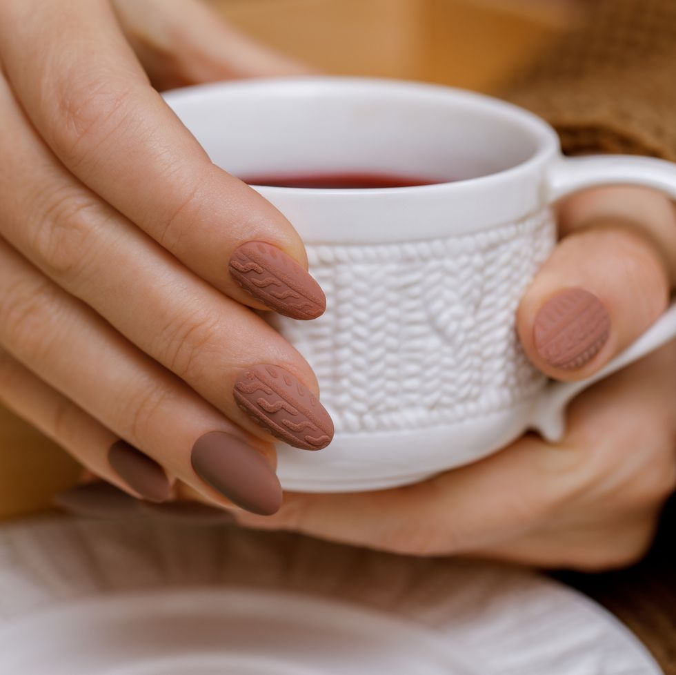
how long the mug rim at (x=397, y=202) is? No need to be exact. 80 mm
